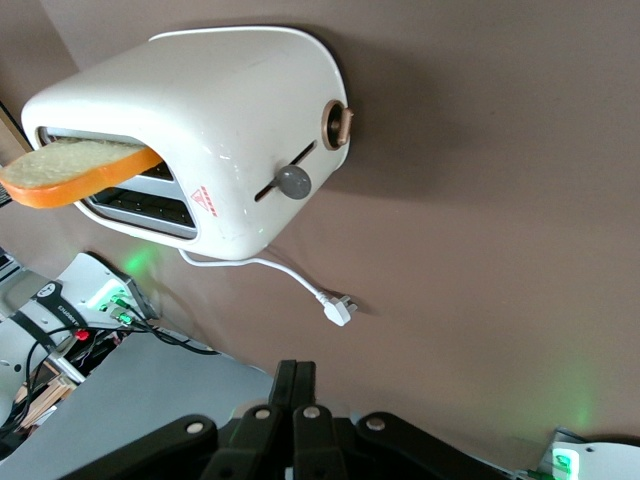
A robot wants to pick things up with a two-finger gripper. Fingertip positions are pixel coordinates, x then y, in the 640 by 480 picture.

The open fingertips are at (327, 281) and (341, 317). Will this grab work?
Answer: Yes

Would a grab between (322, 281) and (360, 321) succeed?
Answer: Yes

